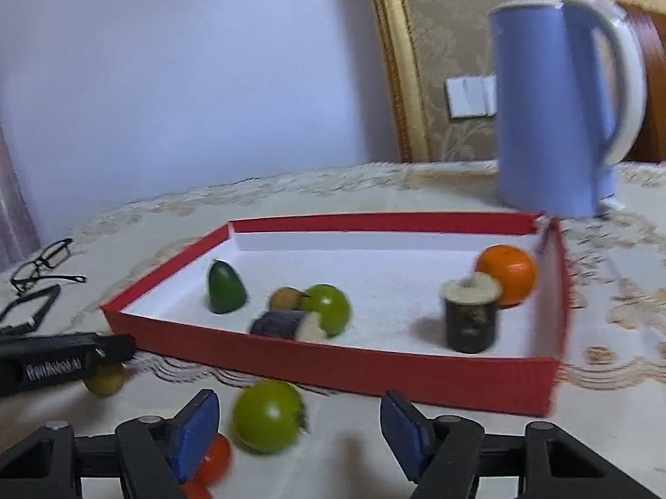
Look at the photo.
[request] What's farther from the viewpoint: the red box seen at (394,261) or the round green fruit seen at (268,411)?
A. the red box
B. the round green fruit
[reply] A
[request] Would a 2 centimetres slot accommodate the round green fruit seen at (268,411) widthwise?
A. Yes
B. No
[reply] B
